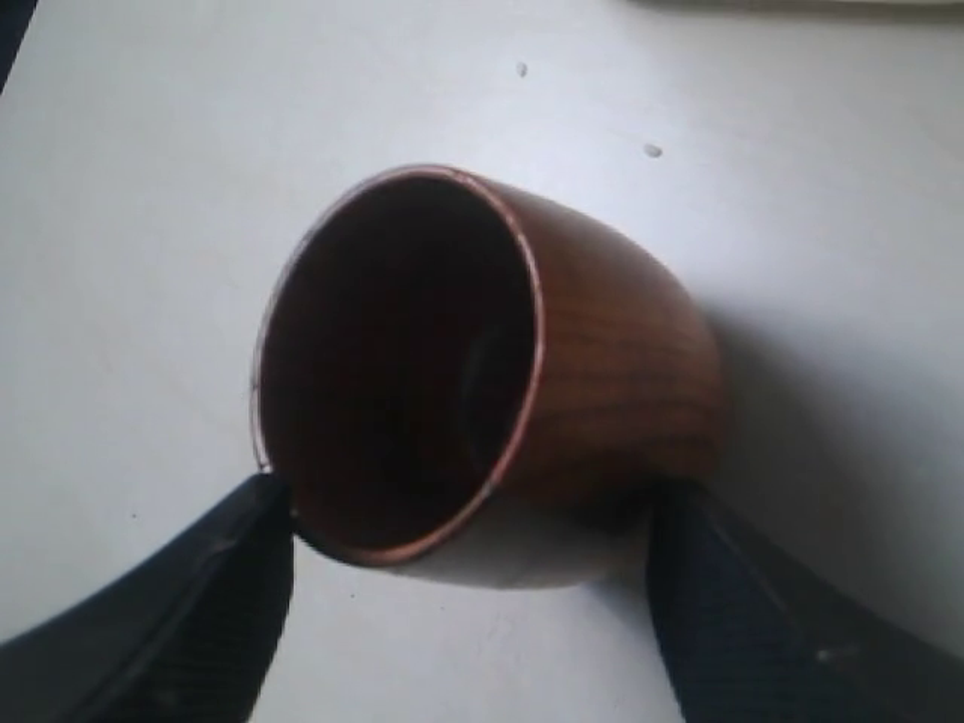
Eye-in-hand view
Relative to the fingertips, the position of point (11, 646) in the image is lower.
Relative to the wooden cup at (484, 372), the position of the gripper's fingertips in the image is lower.
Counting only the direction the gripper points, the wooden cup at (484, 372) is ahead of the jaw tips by 63mm.
